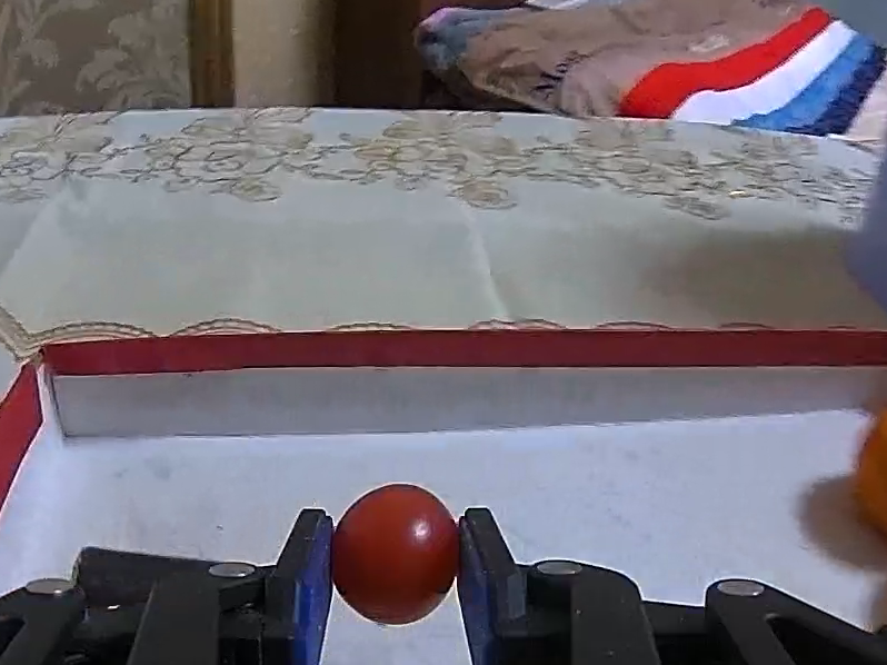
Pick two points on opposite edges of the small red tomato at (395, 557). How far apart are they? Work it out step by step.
Real size ~ 2.4 cm
Edge pixels: (395, 484), (395, 623)
Size in the image = 623 - 484 = 139 px
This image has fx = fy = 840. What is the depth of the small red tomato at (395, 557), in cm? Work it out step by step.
Depth = focal length * real size / size in the image = 840 * 2.4 / 139 = 14.5 cm
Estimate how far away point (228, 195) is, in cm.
41.0
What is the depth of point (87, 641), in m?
0.092
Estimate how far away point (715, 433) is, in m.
0.269
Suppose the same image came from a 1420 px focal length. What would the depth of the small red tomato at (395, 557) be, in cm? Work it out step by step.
Depth = focal length * real size / size in the image = 1420 * 2.4 / 139 = 24.5 cm
